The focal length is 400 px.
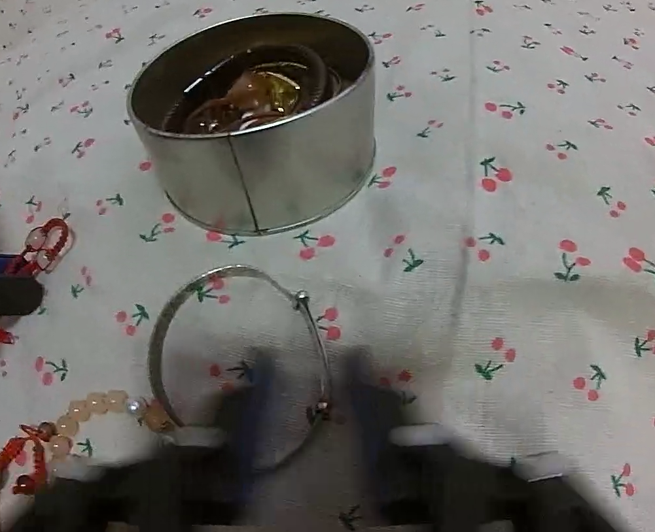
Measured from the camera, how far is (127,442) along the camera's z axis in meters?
0.111

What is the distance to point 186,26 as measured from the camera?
242mm

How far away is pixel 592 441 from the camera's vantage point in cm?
9.1

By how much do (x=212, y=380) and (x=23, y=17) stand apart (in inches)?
20.48

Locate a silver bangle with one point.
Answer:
(203, 282)

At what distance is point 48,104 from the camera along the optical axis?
0.695 ft

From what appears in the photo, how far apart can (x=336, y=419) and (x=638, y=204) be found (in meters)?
0.137

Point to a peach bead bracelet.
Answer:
[89,408]

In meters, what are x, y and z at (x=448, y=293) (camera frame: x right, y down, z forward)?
(0.037, 0.008, 0.120)

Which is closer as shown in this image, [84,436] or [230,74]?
[84,436]

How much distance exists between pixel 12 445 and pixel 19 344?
4.4 centimetres

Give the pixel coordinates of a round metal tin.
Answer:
(254, 165)

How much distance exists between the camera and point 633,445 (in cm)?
8.8

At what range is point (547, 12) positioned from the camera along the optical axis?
206 mm

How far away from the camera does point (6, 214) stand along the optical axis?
0.551 ft

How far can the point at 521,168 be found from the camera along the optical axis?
141mm

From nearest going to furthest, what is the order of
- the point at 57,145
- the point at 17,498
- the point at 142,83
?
the point at 17,498 → the point at 142,83 → the point at 57,145

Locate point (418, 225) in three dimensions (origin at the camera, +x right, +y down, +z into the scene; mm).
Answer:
(31, -14, 136)

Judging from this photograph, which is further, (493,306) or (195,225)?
(195,225)
